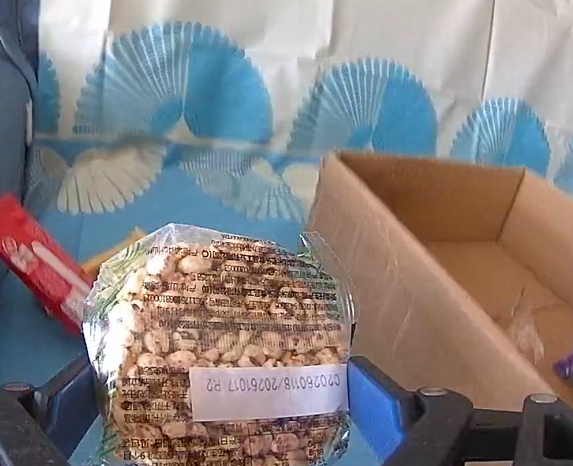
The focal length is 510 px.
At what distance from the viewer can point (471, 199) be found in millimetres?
557

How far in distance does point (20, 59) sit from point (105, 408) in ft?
1.893

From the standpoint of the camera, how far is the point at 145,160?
1.985ft

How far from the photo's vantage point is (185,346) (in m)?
0.123

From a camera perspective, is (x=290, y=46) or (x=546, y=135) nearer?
(x=290, y=46)

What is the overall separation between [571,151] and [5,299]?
103.5cm

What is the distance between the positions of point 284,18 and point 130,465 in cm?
65.8

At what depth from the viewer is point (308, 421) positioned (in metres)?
0.131

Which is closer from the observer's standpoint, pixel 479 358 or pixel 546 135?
pixel 479 358

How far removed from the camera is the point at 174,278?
0.130m

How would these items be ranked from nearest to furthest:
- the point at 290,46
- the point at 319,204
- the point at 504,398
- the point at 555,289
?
1. the point at 504,398
2. the point at 319,204
3. the point at 555,289
4. the point at 290,46

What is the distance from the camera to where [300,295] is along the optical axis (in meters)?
0.142

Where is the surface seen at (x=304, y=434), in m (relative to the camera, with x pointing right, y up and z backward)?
(0.006, -0.055, -0.131)

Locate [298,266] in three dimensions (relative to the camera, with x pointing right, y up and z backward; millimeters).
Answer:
(4, -10, -149)

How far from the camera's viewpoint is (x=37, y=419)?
89 millimetres

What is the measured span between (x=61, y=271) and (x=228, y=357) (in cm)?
27.5

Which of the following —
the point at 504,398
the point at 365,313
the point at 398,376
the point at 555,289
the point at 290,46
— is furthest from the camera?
the point at 290,46

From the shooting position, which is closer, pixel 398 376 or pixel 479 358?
pixel 479 358

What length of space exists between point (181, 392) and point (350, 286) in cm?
30.4

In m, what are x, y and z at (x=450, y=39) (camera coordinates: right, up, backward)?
(0.277, 0.318, -0.767)

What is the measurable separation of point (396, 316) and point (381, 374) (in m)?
0.232

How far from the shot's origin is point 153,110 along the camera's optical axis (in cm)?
60.7

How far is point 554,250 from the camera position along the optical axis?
52.5 cm
